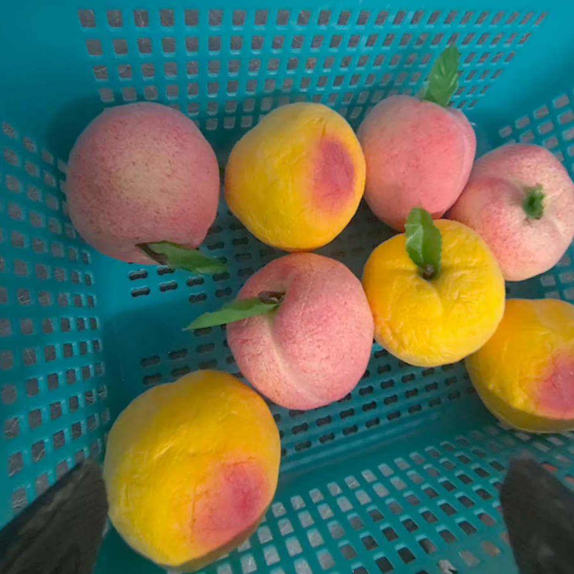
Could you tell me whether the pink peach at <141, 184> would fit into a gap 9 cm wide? Yep
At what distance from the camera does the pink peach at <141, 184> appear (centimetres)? 18
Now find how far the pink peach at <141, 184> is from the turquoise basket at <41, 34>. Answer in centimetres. 7
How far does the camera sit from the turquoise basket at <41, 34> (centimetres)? 17
